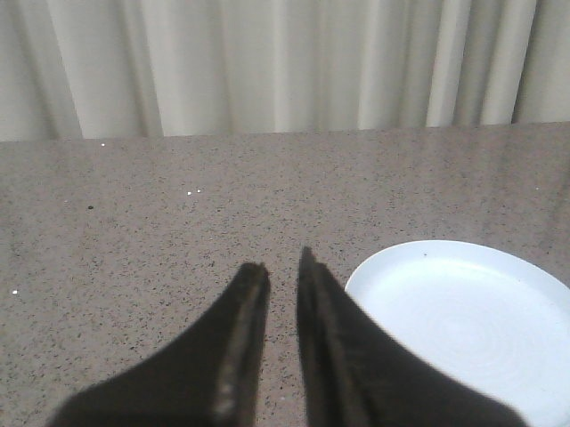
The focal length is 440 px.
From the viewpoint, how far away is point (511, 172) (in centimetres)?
55.3

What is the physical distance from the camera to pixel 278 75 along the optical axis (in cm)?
65.0

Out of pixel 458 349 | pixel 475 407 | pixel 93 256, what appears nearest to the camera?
pixel 475 407

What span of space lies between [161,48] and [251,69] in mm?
131

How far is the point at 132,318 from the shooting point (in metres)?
0.36

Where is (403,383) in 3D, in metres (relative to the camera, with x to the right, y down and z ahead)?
(0.018, 0.029, 0.066)

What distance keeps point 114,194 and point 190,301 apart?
0.751ft

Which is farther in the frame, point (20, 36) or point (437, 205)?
point (20, 36)

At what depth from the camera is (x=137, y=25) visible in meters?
0.63

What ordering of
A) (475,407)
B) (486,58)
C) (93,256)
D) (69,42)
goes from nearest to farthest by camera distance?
(475,407) → (93,256) → (69,42) → (486,58)

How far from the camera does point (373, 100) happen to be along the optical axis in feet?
2.22

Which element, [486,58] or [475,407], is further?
[486,58]

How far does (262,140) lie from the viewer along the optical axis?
671 mm

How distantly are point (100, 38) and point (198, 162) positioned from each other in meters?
0.23

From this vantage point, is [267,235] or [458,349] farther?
[267,235]

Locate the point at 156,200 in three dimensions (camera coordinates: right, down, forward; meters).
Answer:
(-0.155, 0.008, 0.525)

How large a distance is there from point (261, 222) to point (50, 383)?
23.9 cm

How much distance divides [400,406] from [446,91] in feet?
2.20

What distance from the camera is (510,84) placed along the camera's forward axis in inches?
26.30

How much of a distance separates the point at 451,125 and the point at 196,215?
429 mm

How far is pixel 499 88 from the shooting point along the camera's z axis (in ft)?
2.20

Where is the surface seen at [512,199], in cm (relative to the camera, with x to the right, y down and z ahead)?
(25.7, 0.7, 49.8)

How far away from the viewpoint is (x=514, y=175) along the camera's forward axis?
1.785ft
